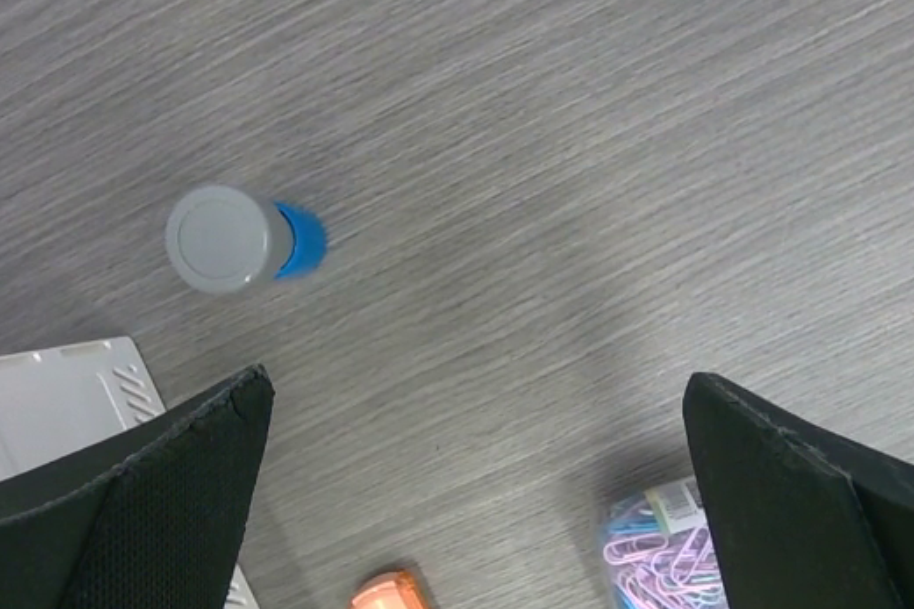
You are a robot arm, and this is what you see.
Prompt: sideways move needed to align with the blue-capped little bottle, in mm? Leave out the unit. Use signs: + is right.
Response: -71

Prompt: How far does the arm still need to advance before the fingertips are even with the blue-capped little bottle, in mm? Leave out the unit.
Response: 60

